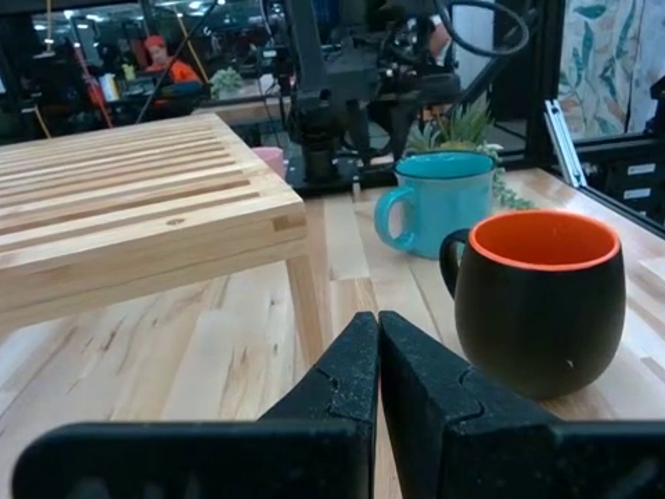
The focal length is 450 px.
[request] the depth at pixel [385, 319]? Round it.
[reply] about 10 centimetres
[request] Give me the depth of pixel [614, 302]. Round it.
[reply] about 26 centimetres
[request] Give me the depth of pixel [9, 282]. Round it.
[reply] about 18 centimetres
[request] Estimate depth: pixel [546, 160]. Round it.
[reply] about 78 centimetres
